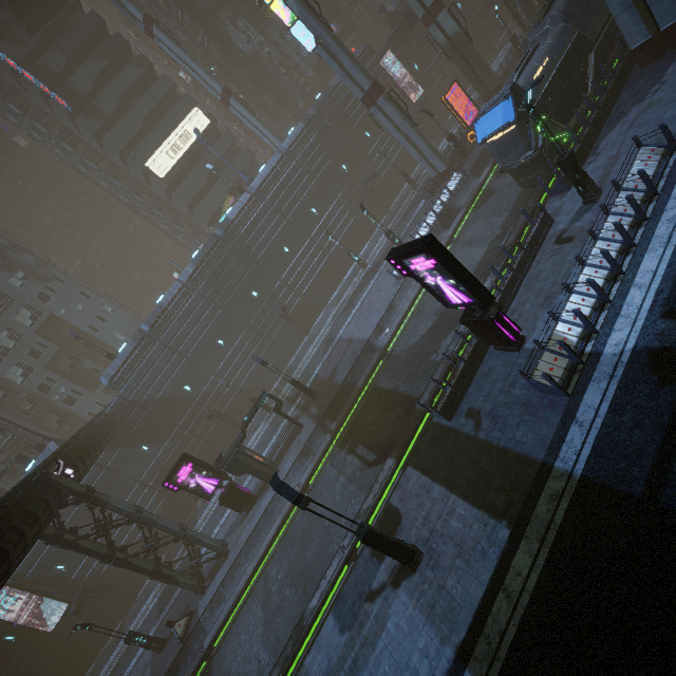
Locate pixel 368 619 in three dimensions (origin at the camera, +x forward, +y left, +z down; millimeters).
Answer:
(11508, -1025, 9584)

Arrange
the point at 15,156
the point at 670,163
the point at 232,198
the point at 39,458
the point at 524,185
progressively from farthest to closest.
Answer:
the point at 15,156 > the point at 232,198 > the point at 39,458 > the point at 524,185 > the point at 670,163

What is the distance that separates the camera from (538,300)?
45.3 ft

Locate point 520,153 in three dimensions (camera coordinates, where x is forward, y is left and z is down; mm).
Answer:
(18391, -9914, -10029)

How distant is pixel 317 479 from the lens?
69.1ft

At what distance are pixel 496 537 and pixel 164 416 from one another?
3147cm

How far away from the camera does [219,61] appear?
166ft

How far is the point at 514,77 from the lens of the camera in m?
18.2

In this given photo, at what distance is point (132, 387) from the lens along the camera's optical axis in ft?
103

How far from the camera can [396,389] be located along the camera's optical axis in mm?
20062

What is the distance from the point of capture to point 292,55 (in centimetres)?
4953

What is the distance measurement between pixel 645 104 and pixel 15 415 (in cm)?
6023

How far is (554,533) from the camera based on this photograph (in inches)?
344

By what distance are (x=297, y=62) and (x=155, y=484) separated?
5849 centimetres

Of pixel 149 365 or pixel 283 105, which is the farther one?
pixel 283 105

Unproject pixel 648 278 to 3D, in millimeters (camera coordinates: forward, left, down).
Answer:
(10711, -9824, -1891)

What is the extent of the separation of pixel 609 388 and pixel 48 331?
56063 mm

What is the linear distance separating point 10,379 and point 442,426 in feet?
161

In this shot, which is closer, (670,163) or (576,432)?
(576,432)

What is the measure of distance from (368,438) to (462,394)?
289 inches

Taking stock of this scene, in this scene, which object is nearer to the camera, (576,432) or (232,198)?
(576,432)

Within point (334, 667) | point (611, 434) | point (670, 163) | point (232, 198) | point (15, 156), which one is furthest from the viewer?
point (15, 156)

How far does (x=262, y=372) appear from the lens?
3638 centimetres
